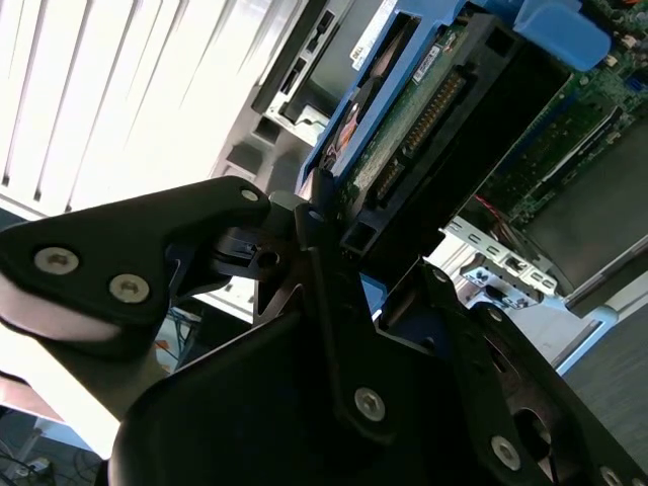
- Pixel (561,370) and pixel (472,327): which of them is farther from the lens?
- Pixel (561,370) is farther.
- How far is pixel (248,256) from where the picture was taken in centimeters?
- I'd estimate 11.8 centimeters.
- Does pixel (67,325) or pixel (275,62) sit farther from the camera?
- pixel (275,62)
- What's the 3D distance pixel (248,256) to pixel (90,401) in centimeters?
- 5.9 centimeters
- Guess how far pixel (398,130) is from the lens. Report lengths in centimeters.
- Roughly 11.6 centimeters from the viewpoint.
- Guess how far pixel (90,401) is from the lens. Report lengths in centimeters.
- Approximately 6.5 centimeters.
